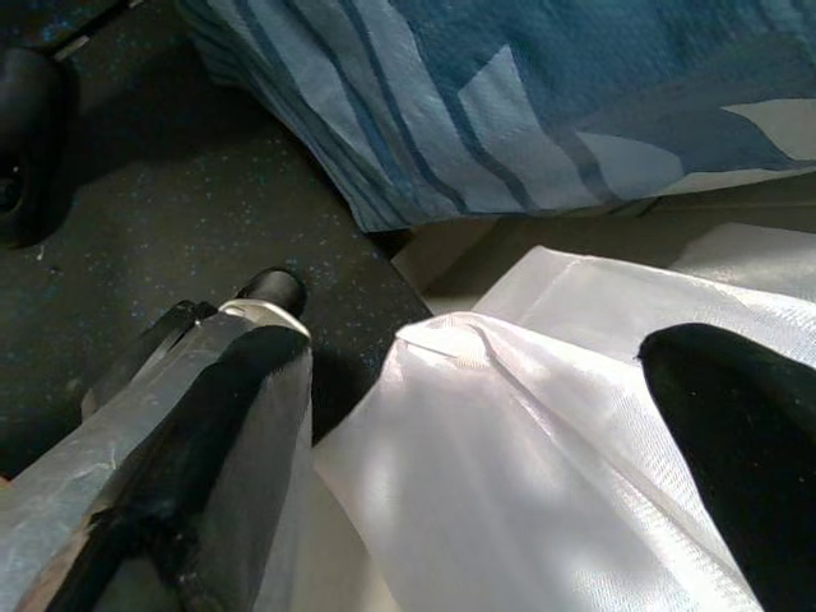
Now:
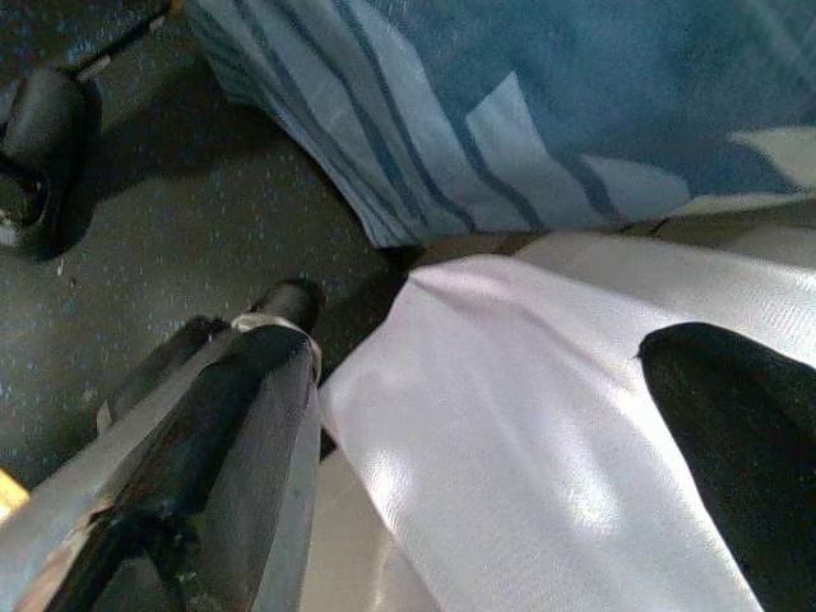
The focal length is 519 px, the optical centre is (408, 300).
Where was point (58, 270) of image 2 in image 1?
[38, 258]
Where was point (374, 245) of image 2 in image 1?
[362, 230]
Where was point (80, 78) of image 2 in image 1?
[57, 58]
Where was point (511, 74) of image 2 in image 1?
[505, 46]
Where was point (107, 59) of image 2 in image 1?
[85, 38]
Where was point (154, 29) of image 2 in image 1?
[134, 7]
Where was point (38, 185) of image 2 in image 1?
[16, 169]
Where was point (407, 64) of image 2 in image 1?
[398, 37]
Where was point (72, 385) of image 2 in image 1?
[55, 374]
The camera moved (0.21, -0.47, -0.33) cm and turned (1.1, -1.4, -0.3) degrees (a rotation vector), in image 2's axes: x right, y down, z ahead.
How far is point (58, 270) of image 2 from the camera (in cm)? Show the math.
Match in image 1: (38, 258)
Lens distortion: small
Corrected for the turn = (38, 258) rotated by (-1.1, 1.4, 0.3) degrees = (57, 267)
Disparity in y = 267 - 270 = -3 px, too small to triangulate
Depth ≈ 56.3 cm
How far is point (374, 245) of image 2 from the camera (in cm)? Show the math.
Match in image 1: (362, 230)
Lens distortion: small
Corrected for the turn = (362, 230) rotated by (-1.1, 1.4, 0.3) degrees = (375, 240)
Disparity in y = 240 - 245 = -5 px, too small to triangulate
Depth ≈ 62.4 cm
